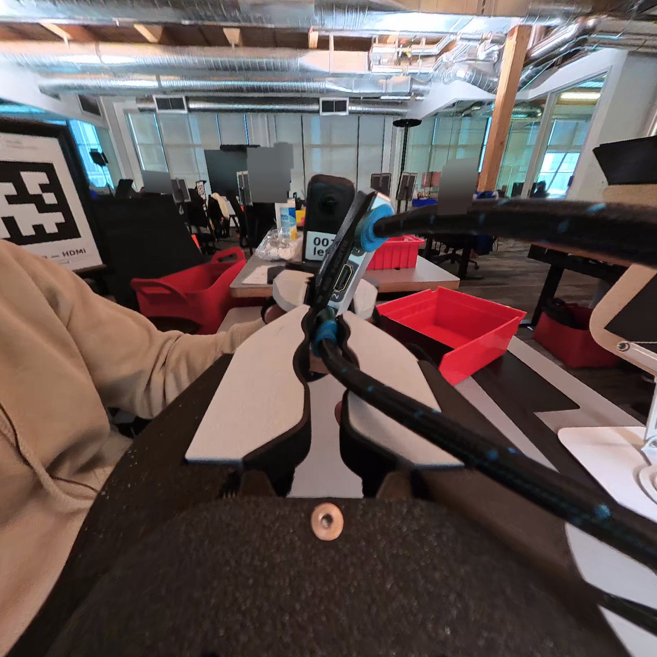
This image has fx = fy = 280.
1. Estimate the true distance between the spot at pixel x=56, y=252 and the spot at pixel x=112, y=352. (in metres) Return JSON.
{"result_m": 0.450}
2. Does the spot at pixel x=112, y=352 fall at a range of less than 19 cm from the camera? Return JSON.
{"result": false}
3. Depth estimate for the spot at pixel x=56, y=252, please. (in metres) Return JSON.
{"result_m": 0.609}
